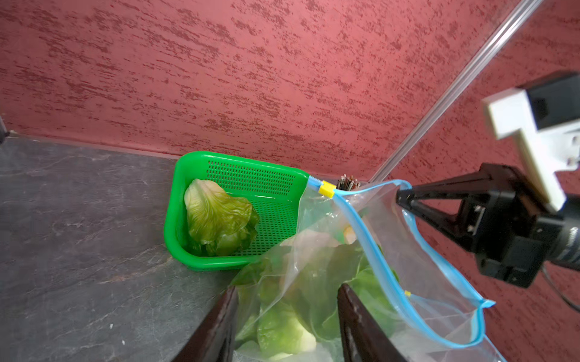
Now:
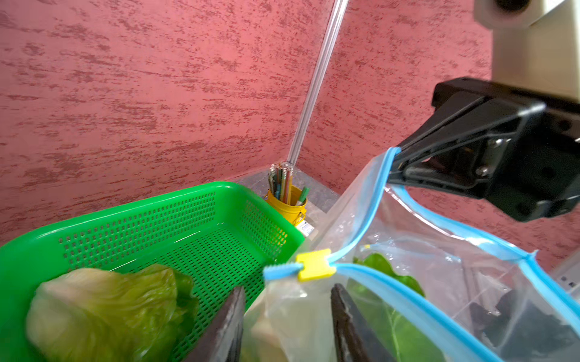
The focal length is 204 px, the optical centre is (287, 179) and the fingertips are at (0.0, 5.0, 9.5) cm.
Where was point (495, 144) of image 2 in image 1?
[475, 209]
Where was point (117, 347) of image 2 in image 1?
[215, 225]
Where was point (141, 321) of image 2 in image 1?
[229, 220]
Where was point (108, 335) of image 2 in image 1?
[214, 217]
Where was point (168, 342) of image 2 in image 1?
[233, 245]
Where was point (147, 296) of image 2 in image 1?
[235, 211]
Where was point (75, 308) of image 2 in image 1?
[205, 197]
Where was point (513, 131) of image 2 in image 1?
[485, 203]
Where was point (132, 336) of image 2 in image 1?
[222, 224]
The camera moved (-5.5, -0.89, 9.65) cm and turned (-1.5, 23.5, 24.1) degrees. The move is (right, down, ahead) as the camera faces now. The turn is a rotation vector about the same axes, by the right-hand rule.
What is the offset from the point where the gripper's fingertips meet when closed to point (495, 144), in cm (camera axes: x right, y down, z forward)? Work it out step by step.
Same point in image 1: (475, 209)
Lens distortion: small
Corrected for the turn = (475, 209) rotated by (1.5, -23.5, -24.1) degrees = (356, 151)
Shift in x = 356 - 495 = -139 px
Pixels from centre = 356 - 287 = 69 px
Depth = (focal length * move right - pixels from centre * move ahead) / shift = (204 * (-5.5) - 69 * 9.65) / (-139) = (-1122 - 665.85) / (-139) = -1787.85 / (-139) = 12.9 cm
Right of the camera = (x - centre x) * depth / focal length = (495 - 287) * 12.9 / 204 = 13.2 cm
Down from the camera = (y - centre y) * depth / focal length = (144 - 179) * 12.9 / 204 = -2.2 cm
Offset = (right, down, depth) - fingertips = (13.2, -2.2, 12.9) - (0.0, 5.0, 9.5) = (13.2, -7.2, 3.4) cm
If I closed now, would that point be between the fingertips? no
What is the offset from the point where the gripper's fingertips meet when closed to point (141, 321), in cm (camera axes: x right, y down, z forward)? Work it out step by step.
Same point in image 1: (229, 220)
Lens distortion: small, but non-square pixels can throw off triangulation
Depth by eye ~ 21.1 cm
Right of the camera ~ -15.2 cm
Down from the camera ~ 13.8 cm
Offset = (right, down, depth) - fingertips = (-15.2, 13.8, 21.1) - (0.0, 5.0, 9.5) = (-15.2, 8.8, 11.6) cm
If I closed now, would that point be between the fingertips? no
